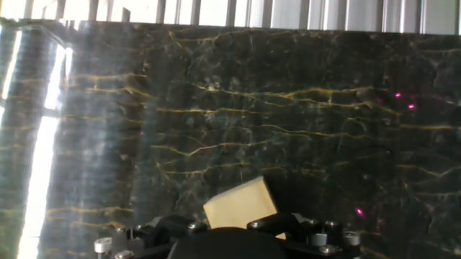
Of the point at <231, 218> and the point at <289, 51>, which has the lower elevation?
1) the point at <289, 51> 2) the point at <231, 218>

1

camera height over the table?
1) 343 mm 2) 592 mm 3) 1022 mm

1

